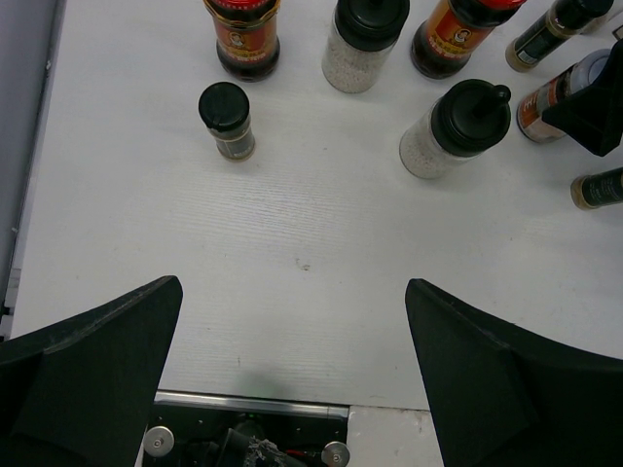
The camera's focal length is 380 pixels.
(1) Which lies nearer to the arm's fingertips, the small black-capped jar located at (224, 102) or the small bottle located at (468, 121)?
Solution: The small black-capped jar
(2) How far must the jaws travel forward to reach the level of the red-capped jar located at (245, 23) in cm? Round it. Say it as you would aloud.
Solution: Twenty-four centimetres
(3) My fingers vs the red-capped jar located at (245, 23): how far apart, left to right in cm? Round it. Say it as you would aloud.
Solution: Five centimetres to the left
